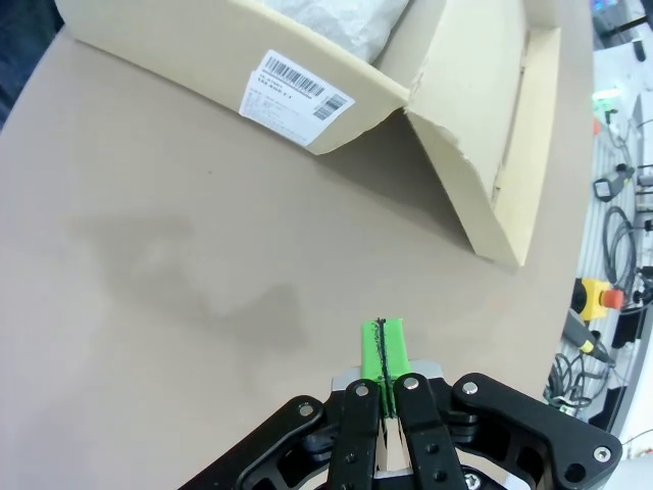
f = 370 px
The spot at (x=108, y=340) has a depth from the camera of 21.1 centimetres.
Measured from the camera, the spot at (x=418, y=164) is 30.4 centimetres away.
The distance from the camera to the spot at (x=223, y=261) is 24.3 centimetres.
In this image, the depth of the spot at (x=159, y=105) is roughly 22.2 centimetres.
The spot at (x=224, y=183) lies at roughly 24.2 centimetres from the camera.
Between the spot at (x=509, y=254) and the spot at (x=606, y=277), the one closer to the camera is the spot at (x=509, y=254).
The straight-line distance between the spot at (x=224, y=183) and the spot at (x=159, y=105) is 7.3 centimetres.
